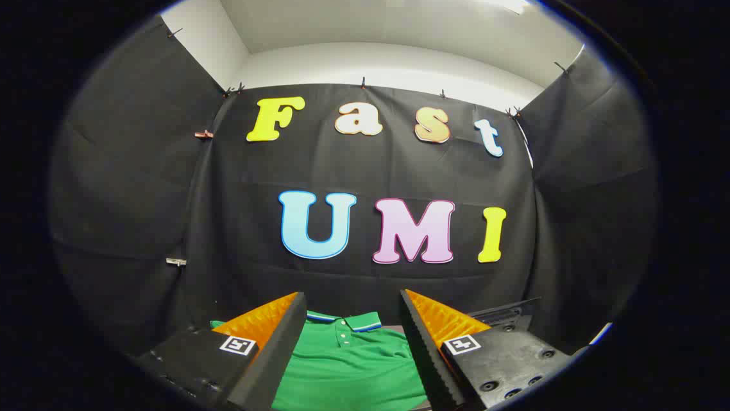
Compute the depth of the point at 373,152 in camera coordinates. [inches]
The depth is 36.1in.
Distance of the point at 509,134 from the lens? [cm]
About 103.6cm from the camera.
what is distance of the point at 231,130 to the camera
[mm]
The camera is 859mm from the point at 231,130.
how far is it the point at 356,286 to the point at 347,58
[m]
My estimate is 1.508m.
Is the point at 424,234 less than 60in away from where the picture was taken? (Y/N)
Y
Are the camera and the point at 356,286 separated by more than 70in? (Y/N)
N
